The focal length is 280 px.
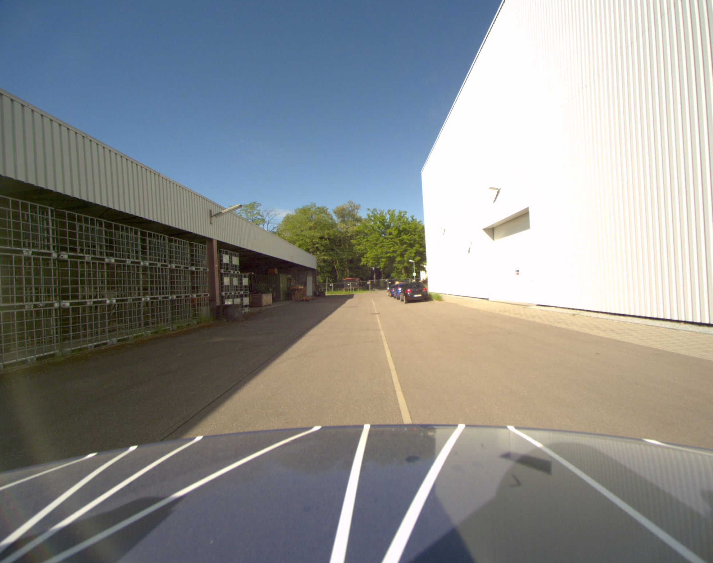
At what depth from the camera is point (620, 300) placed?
7.62 m

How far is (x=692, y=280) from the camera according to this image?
584 centimetres

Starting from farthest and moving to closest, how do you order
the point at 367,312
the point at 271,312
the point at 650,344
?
the point at 271,312 → the point at 367,312 → the point at 650,344

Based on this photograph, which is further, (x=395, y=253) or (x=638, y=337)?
(x=395, y=253)

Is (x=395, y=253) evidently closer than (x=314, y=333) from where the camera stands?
No

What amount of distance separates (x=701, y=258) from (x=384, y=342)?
7.32 m

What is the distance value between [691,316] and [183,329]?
14.9 metres

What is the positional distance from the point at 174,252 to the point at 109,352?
4804mm

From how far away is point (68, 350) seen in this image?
7.60 meters

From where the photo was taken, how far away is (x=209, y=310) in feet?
43.7

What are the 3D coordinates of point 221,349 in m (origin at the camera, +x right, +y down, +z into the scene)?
(-3.67, 1.87, 7.80)

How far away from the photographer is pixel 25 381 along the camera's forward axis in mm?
5617

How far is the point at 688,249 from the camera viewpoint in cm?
585

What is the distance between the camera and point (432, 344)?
7219 millimetres

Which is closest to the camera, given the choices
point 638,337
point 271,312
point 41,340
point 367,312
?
point 638,337

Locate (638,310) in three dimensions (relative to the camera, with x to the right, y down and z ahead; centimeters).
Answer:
(744, 75, 704)

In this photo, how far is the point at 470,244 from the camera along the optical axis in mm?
18912

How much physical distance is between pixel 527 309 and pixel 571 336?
5538 mm

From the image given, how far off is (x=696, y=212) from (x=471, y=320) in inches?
254

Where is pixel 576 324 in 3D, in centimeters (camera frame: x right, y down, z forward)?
(645, 126, 789)

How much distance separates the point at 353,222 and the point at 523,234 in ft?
151

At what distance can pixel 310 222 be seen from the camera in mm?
50750

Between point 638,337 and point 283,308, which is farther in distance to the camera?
point 283,308
